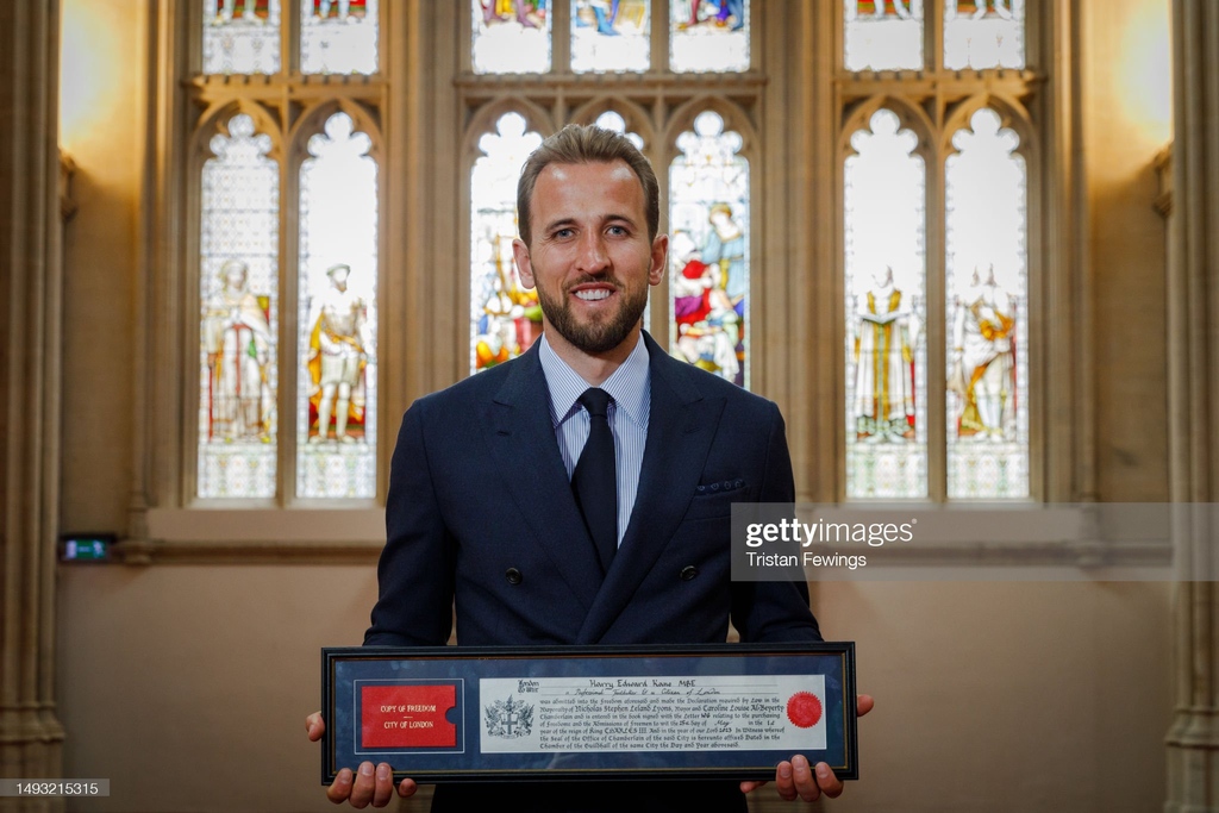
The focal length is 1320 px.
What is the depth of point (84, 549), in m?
8.422
